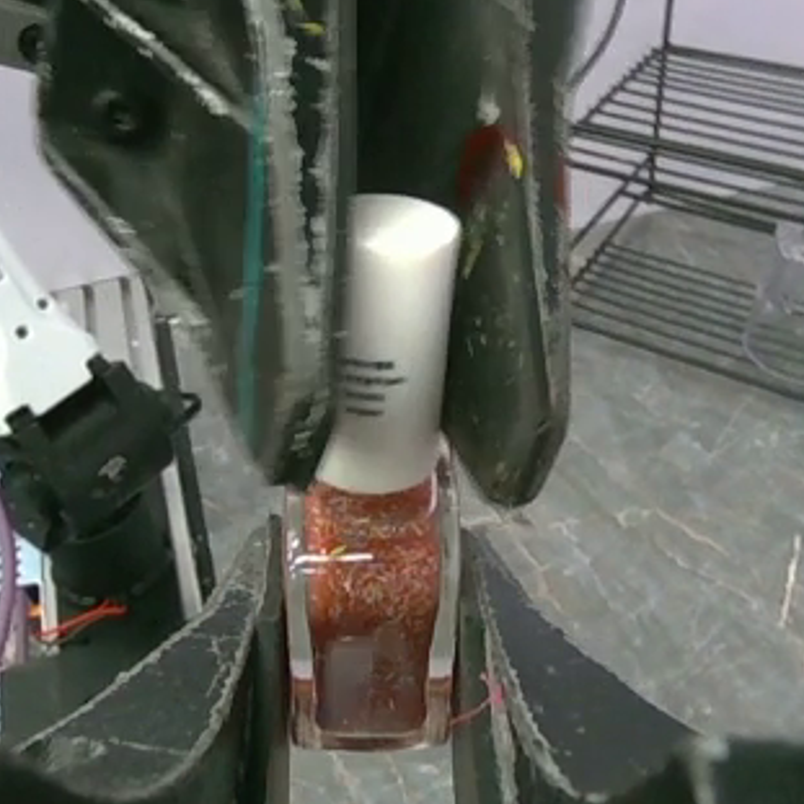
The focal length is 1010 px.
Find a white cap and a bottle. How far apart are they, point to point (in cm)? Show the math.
White cap: at (407, 239), depth ≈ 10.1 cm
Bottle: at (373, 541), depth ≈ 11.2 cm
Gap in the image plane ≈ 3.2 cm
Depth gap = 11.2 − 10.1 = 1.1 cm
Total distance = √(gap in the image plane² + depth gap²) = √(3.2² + 1.1²) = 3.4 cm
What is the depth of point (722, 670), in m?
0.52
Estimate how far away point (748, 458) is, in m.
0.63
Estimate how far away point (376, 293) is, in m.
0.10
